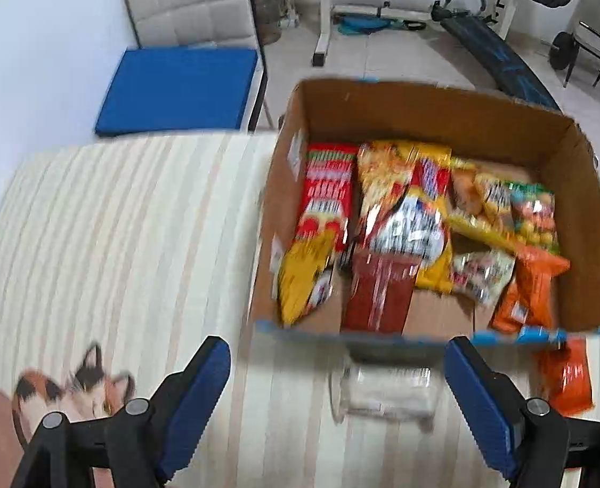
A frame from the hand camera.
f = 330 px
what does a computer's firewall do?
filters network traffic to block unwanted connections
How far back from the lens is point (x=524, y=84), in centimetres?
116.6 centimetres.
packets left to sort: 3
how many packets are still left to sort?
3 packets
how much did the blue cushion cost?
can't tell from a photo
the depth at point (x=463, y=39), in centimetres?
127.0 centimetres.
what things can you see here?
a cardboard box with colorful snack packets, a clear plastic item, a blue cushion, a striped surface and two gripper fingers.
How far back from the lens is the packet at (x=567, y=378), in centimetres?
22.7 centimetres.
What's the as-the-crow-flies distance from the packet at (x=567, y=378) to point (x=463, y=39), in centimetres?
167.2 centimetres.
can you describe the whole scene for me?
an open cardboard box full of colorful packets sits on a pale striped surface, with a clear item and a red packet in front of it. a blue cushion and some furniture or equipment legs are behind it on a tiled floor. two dark gripper fingers reach in from the bottom.
